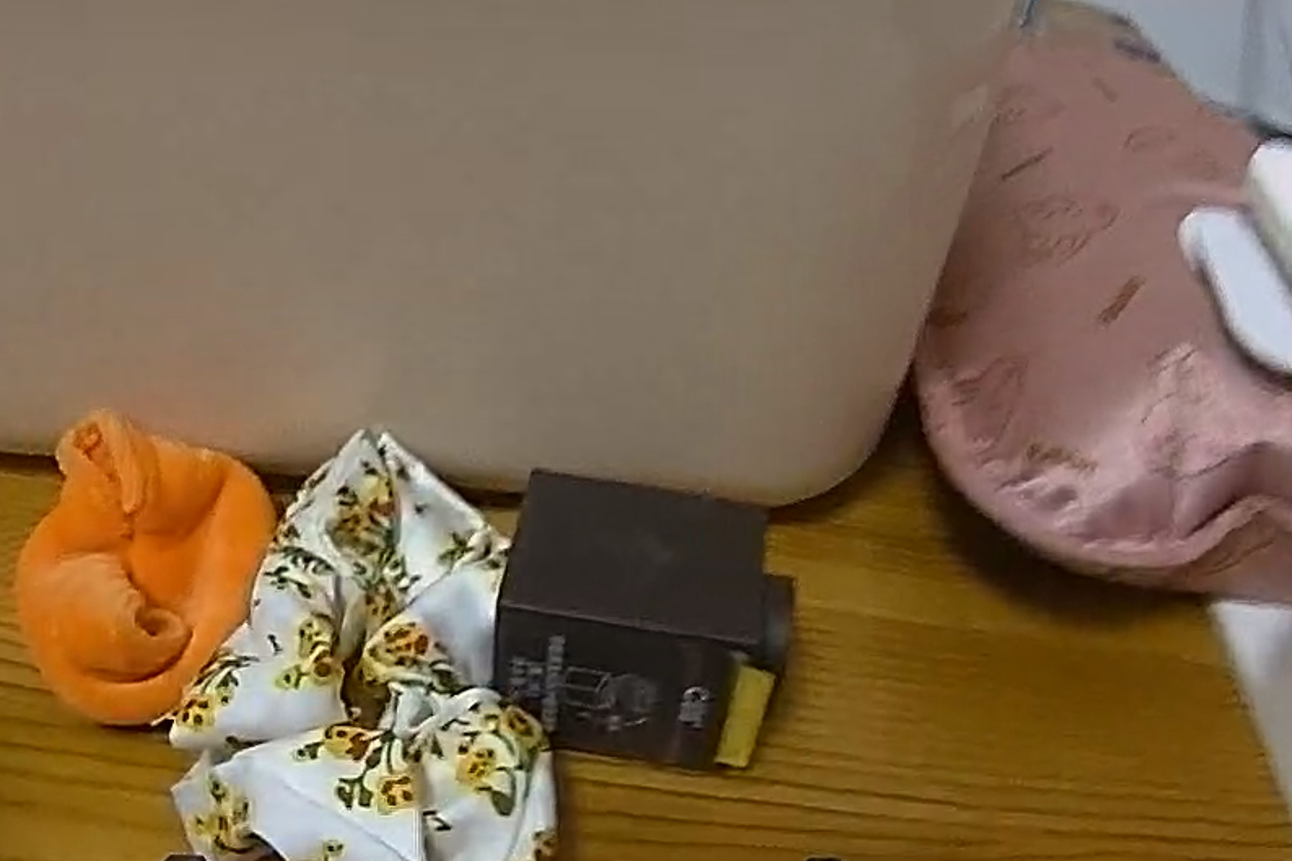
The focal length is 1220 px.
Which way does the pink pouch travel if it's shoved inward, toward the photo's middle, left or right? -> left
To line the pink pouch up horizontally with the floral scrunchie in the image, which way should it slide, right or left? -> left
